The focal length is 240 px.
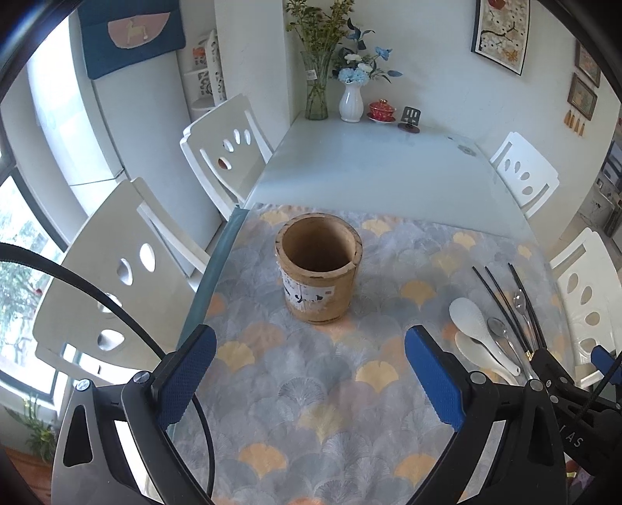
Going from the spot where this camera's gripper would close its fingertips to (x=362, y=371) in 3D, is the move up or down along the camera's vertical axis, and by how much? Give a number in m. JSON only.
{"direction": "down", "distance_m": 0.111}

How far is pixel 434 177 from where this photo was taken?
57.1cm

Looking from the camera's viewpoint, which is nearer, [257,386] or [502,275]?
[257,386]

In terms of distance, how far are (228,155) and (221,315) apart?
0.463m

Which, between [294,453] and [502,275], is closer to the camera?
[294,453]

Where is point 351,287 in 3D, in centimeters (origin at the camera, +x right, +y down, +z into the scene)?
(5.0, 3.2, 27.6)

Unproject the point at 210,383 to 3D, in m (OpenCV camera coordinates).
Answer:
(-0.131, 0.166, 0.269)

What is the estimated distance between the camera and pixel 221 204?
560 millimetres

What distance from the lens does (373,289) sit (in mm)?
357

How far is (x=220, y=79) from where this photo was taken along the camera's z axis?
2.111 feet

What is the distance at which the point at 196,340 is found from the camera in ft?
0.300

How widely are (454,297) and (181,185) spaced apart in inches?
46.41

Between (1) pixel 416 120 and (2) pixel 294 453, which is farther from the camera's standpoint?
(1) pixel 416 120

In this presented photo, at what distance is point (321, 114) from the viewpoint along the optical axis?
31.91 inches

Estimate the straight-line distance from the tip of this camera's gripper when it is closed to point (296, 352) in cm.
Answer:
19.1

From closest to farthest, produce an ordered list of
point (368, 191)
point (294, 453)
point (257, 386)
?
point (294, 453)
point (257, 386)
point (368, 191)

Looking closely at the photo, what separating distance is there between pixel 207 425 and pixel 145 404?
0.852 ft

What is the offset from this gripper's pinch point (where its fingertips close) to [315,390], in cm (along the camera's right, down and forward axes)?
(0.9, 13.0, 13.8)

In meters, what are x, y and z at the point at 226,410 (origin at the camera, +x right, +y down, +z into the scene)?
(-0.106, 0.193, 0.249)

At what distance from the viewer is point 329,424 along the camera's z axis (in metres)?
0.240

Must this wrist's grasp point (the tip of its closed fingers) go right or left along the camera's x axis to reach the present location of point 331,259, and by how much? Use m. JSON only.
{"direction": "right", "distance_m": 0.029}

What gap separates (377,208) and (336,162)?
20.7 centimetres

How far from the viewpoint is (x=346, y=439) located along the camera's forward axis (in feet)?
0.743

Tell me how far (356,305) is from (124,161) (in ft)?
3.018

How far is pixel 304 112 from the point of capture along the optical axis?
2.731 feet

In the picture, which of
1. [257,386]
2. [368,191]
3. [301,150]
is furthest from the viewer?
[301,150]

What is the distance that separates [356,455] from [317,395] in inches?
3.80
